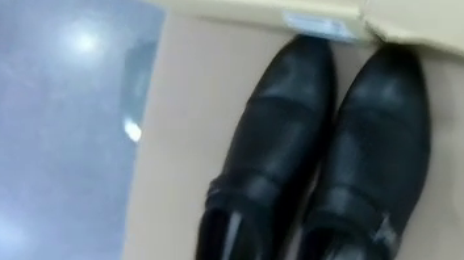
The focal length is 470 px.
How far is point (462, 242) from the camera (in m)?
0.42
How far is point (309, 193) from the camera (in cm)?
42.6
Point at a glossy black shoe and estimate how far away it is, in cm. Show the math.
Location: (373, 175)
Endpoints: (318, 182), (410, 213)
Apparent size = sqrt((410 - 318)**2 + (213 - 182)**2) = 97 px
Real size ~ 8.4 cm
Distance from the camera = focal length * real size / apparent size = 470 * 8.4 / 97 = 40.7 cm
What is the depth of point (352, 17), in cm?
32.1
